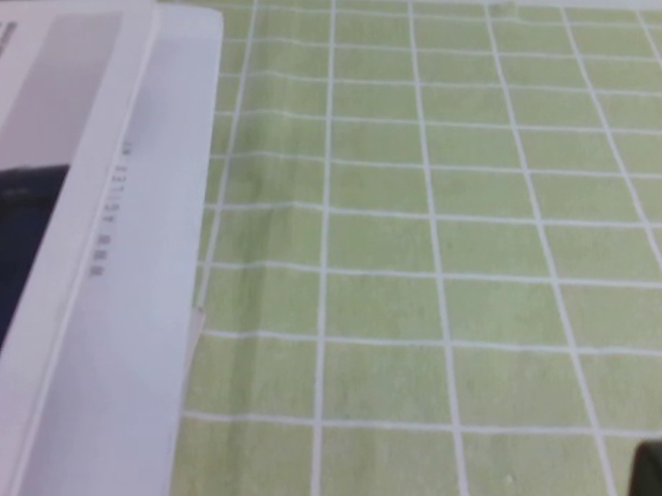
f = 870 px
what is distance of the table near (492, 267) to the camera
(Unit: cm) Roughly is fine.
33 centimetres.
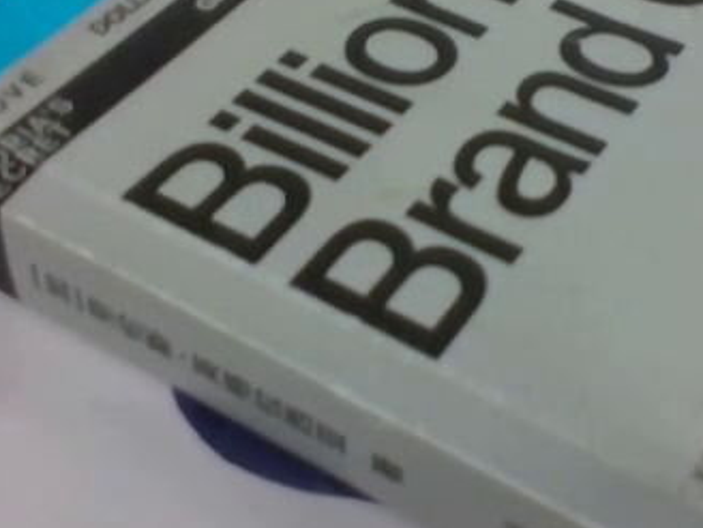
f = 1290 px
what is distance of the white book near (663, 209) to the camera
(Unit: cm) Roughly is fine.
17 centimetres.
